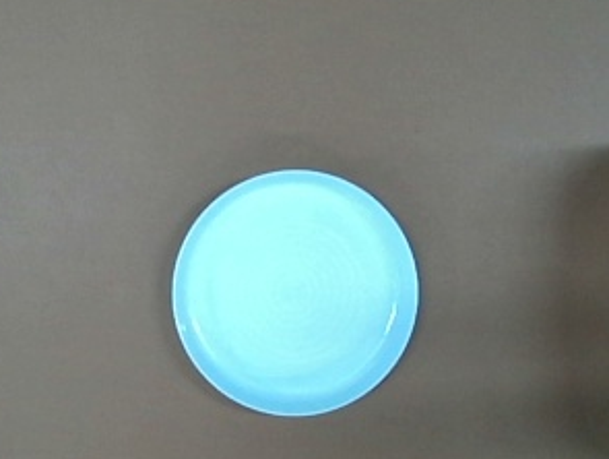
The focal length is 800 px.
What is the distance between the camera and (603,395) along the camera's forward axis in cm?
64.8

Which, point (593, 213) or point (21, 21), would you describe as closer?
point (21, 21)

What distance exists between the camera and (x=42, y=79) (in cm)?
60.6

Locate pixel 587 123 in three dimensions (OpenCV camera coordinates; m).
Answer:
(0.220, -0.082, 0.650)

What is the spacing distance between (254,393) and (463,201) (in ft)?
0.72

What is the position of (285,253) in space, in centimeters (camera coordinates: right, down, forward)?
(-1.5, 1.9, 61.8)

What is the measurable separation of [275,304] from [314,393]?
75mm

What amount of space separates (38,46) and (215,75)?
0.14 meters

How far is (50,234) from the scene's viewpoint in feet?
1.98

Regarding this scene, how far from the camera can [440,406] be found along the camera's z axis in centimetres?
63.4

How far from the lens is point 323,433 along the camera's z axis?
62.4 centimetres

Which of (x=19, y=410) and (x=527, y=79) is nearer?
(x=19, y=410)

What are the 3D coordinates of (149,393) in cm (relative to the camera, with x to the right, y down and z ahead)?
(-12.1, 12.8, 61.0)

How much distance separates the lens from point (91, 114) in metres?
0.61

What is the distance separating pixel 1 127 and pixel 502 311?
1.362ft

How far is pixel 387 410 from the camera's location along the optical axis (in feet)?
2.06

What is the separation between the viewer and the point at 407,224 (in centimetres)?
63.4

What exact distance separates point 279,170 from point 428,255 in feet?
0.44

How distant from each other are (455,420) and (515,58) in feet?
0.94

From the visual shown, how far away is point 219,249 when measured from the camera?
2.007 feet
